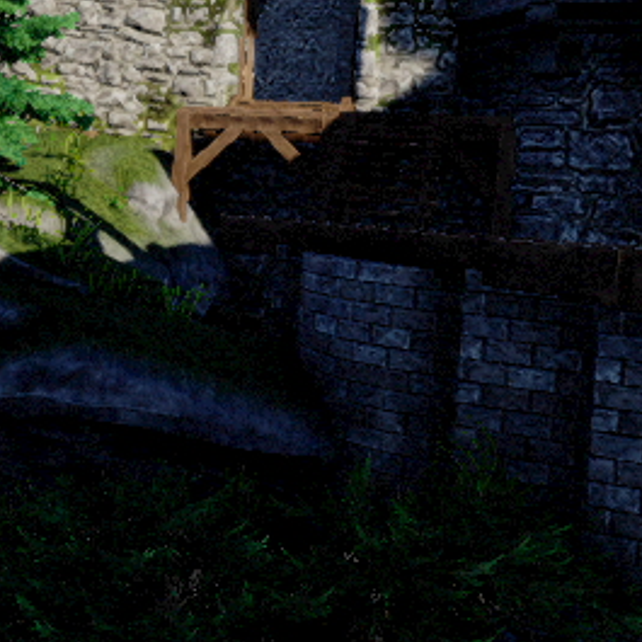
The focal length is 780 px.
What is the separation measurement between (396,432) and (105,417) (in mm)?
2603

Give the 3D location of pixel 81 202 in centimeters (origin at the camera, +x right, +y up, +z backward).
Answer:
(-400, 198, -1228)

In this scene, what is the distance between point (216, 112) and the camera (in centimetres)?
1431

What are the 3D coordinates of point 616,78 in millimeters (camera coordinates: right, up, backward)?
(5431, 4654, -15196)

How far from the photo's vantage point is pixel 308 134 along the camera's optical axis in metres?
14.4

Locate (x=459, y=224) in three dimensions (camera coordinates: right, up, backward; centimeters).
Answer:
(263, 203, -1603)

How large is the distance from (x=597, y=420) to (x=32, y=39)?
29.1 ft

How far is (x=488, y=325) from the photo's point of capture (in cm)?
683

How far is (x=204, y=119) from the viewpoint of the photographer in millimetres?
14400

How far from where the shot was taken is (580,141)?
50.6 ft

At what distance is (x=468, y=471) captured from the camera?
6.99 metres

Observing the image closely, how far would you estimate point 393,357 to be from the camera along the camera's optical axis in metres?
7.34

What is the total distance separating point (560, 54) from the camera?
15125mm

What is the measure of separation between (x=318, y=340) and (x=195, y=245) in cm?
722

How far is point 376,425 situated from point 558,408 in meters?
1.55

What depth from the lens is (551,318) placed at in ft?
22.2
